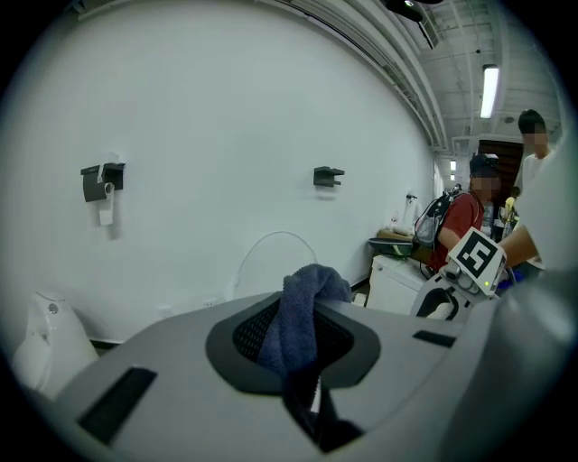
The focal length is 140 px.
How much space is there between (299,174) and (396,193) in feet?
4.745

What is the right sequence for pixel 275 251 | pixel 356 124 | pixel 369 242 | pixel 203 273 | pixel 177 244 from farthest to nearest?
pixel 369 242, pixel 356 124, pixel 203 273, pixel 177 244, pixel 275 251

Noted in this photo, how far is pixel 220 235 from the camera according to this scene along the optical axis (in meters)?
0.587

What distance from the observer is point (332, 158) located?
81.2cm

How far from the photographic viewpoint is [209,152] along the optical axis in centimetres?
49.1

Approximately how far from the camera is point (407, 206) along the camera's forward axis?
1690 mm

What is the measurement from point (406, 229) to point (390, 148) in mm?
899

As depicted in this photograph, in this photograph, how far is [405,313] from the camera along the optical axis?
68.4 centimetres

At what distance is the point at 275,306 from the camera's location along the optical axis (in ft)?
0.296

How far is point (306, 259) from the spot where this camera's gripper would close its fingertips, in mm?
371

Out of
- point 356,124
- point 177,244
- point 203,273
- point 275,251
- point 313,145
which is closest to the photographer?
point 275,251

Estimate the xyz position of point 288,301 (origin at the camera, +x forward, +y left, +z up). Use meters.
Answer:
(0.087, 0.001, -0.052)

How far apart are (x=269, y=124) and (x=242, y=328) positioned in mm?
776

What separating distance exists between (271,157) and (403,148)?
75.23 inches

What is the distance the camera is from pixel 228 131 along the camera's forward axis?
19.87 inches

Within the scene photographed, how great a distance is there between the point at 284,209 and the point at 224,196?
0.307 m

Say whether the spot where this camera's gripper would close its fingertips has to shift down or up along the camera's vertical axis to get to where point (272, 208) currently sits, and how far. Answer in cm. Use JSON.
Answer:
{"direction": "up", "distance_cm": 14.7}

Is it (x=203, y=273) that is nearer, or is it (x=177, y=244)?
(x=177, y=244)

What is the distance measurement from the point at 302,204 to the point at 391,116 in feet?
5.510

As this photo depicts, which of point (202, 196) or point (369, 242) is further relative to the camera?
point (369, 242)

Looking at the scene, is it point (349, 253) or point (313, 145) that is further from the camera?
point (349, 253)

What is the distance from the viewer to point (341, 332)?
60mm

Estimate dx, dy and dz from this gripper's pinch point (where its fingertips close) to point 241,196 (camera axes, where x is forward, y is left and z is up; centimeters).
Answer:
(49.0, 22.8, 19.6)

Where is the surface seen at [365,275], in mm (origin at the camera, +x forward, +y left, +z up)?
(1370, -851, -546)

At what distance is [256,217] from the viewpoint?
0.656 meters

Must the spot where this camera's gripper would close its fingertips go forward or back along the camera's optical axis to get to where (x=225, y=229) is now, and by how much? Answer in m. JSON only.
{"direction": "forward", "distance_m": 0.483}

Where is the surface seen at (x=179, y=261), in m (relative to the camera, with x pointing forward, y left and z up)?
(0.510, 0.499, -0.155)
